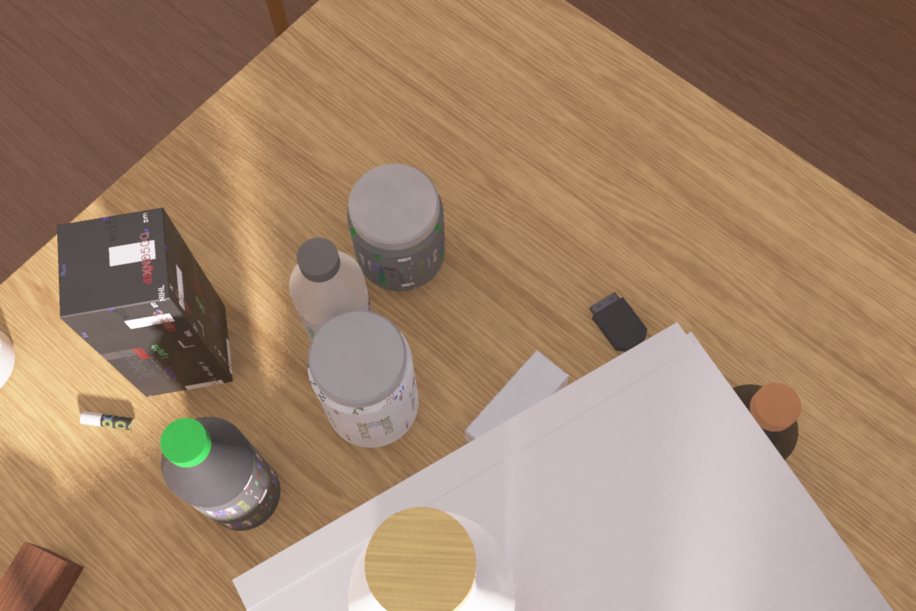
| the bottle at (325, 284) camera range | 702 millimeters. |
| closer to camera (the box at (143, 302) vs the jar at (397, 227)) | The box. |
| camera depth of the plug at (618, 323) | 831 millimeters. |
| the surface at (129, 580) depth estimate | 764 millimeters. |
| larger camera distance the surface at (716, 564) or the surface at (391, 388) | The surface at (391, 388). |
